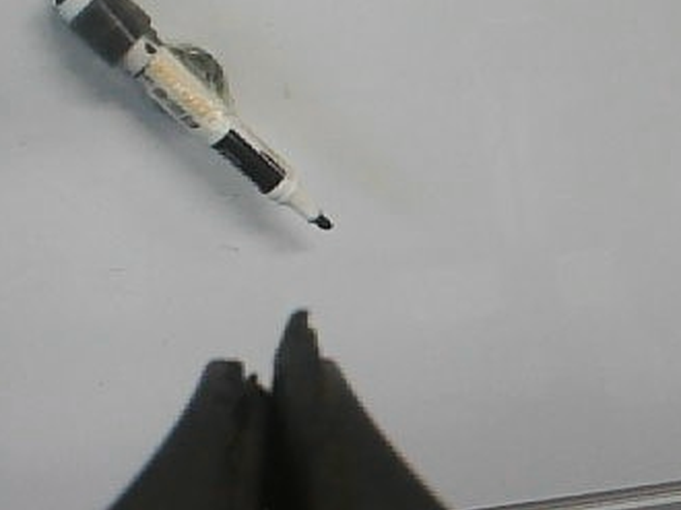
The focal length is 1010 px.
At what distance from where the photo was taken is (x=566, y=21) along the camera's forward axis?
15.62 inches

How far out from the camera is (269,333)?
0.439 m

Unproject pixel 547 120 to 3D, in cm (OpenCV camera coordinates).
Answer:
(8.4, -5.5, 41.4)

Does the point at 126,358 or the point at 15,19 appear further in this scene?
the point at 126,358

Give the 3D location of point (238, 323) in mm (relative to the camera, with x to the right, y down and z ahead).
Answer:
(-44, 29, 434)

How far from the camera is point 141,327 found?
426mm

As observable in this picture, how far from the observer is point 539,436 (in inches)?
19.20

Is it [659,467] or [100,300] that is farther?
[659,467]

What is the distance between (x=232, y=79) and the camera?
1.261 ft

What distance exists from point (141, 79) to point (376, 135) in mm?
100

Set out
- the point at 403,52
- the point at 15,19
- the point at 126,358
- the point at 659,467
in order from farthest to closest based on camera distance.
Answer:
the point at 659,467 > the point at 126,358 > the point at 403,52 > the point at 15,19

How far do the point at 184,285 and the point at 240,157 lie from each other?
75mm

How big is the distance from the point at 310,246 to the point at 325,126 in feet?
0.175

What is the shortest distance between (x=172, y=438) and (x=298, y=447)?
0.013 metres

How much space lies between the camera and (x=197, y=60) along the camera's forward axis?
0.366m

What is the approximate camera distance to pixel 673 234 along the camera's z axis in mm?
448

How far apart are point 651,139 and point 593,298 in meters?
0.076

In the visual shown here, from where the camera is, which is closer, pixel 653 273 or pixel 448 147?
pixel 448 147

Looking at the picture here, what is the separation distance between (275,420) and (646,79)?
0.336m

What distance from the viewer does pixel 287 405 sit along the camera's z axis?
11.1cm

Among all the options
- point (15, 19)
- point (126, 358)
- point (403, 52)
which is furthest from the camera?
point (126, 358)

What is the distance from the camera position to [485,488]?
497 mm

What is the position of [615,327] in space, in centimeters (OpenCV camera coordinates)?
(12.3, 3.2, 46.6)
